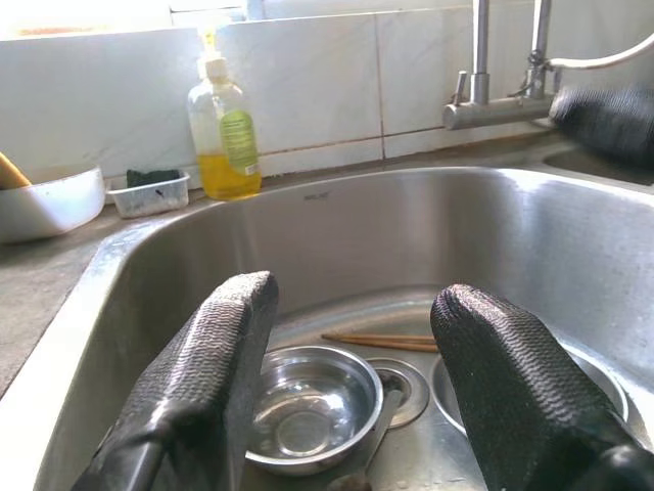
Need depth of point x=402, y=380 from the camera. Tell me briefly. 454 millimetres, roughly.
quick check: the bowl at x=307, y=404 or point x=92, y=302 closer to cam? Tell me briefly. I'd say point x=92, y=302.
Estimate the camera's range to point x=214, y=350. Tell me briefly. Close to 64 millimetres.
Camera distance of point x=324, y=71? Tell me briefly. 516 millimetres, roughly.
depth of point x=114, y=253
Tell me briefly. Around 342 millimetres.
